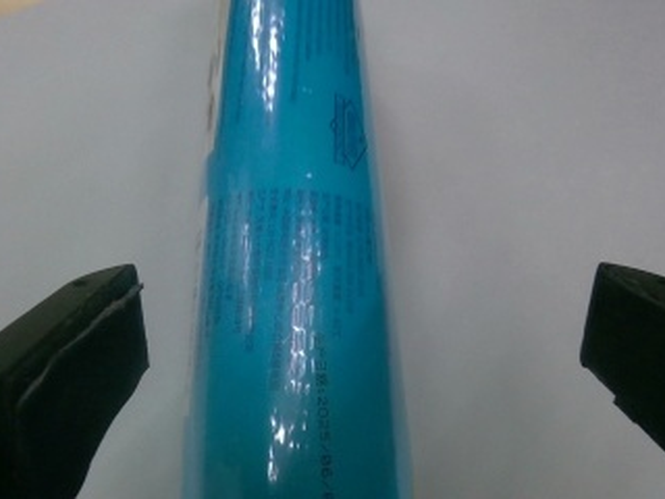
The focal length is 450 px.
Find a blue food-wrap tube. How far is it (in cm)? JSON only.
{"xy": [298, 437], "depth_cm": 9.3}
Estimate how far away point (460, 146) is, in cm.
20.5
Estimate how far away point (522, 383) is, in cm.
16.5
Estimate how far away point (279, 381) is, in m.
0.097
